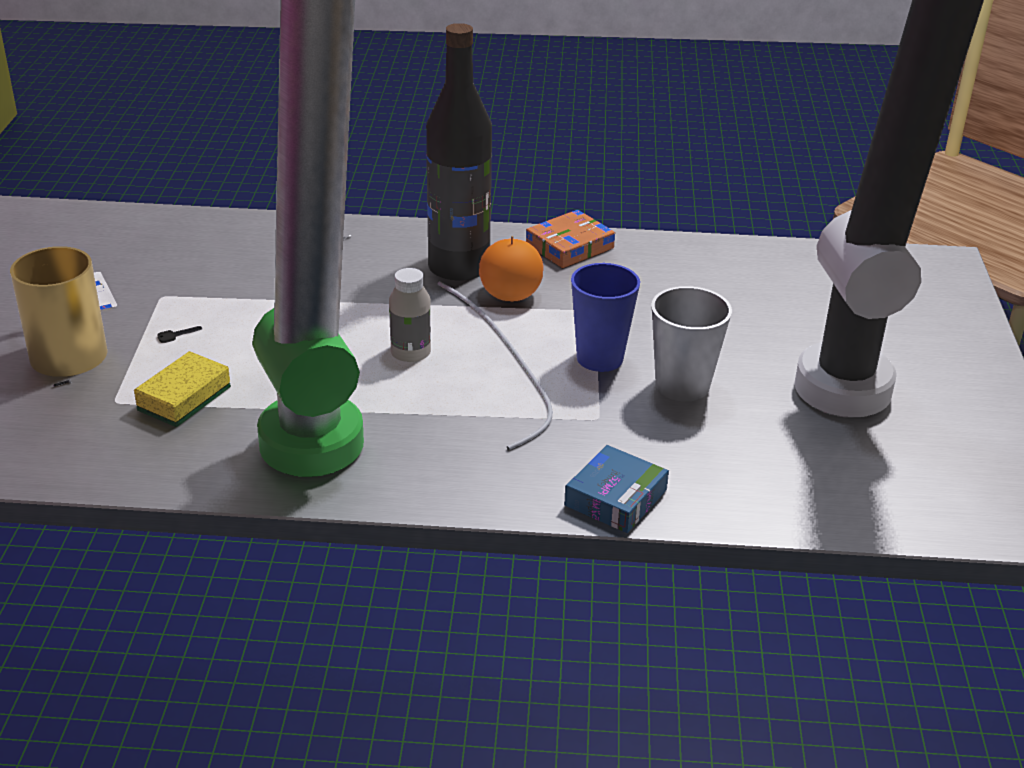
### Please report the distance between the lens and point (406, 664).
7.5 feet

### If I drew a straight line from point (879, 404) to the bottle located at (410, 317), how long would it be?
1.7 feet

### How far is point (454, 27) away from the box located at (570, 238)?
1.0 feet

